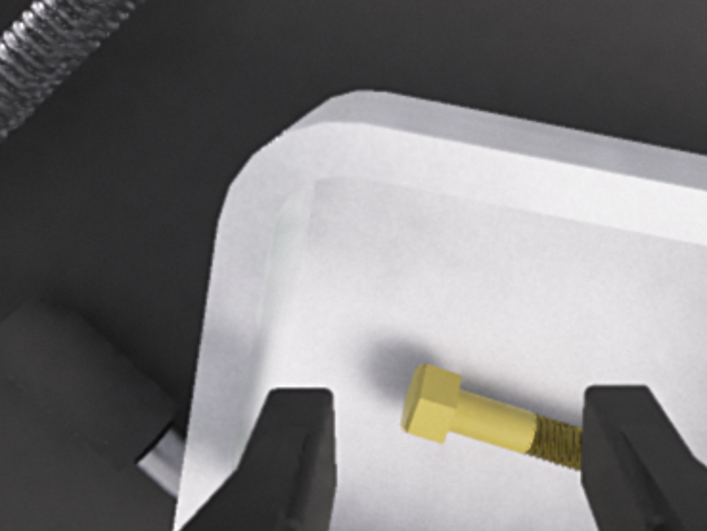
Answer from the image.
Input: How far is the bolt seen at column 483, row 420 from me, looking through this camera (cm)? No need to be exact. Tell me briefly.
Output: 13 cm or so.
Input: Depth reading at the spot at column 219, row 46 (cm)? No need to be exact. Tell me briefly.
Output: Around 13 cm.
Input: What distance separates the spot at column 504, row 426 from the camera (cm)? No need to be exact. Tell me briefly.
Output: Roughly 13 cm from the viewpoint.
Input: dist the bolt seen at column 483, row 420 to the spot at column 621, row 298 (cm)? No need to be exact. Tell me briefly.
Output: Roughly 3 cm.
Input: What depth would a depth sensor at the camera report for the spot at column 621, row 298 (cm)? No need to be exact. Tell me briefly.
Output: 13 cm or so.
